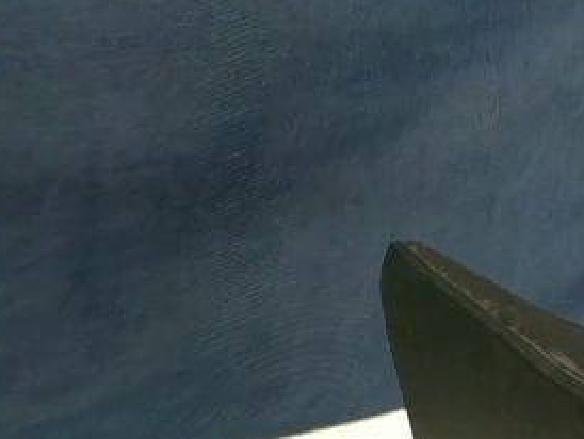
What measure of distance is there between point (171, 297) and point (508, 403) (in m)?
0.159

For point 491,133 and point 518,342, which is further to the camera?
point 491,133

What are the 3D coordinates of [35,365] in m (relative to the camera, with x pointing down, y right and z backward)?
(0.044, -0.077, -0.244)

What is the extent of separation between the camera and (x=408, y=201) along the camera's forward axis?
25.9cm

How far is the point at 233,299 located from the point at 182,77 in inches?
2.70

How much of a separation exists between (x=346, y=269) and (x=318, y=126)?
4.5 centimetres

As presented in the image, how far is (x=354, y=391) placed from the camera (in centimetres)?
27.9

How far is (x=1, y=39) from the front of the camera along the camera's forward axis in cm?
21.8

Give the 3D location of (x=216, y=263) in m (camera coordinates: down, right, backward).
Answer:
(0.013, -0.023, -0.248)

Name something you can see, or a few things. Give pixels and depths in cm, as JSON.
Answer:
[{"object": "trousers", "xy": [177, 22], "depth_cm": 23.0}]

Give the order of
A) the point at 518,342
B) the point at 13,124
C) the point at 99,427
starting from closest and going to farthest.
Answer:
1. the point at 518,342
2. the point at 13,124
3. the point at 99,427

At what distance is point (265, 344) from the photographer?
0.859 feet

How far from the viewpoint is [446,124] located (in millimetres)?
257

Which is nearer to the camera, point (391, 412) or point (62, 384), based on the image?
point (62, 384)

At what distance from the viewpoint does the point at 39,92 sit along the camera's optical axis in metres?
0.223

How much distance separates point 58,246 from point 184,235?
0.120 feet

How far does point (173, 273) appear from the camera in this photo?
0.246 metres

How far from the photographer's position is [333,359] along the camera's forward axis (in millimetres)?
271
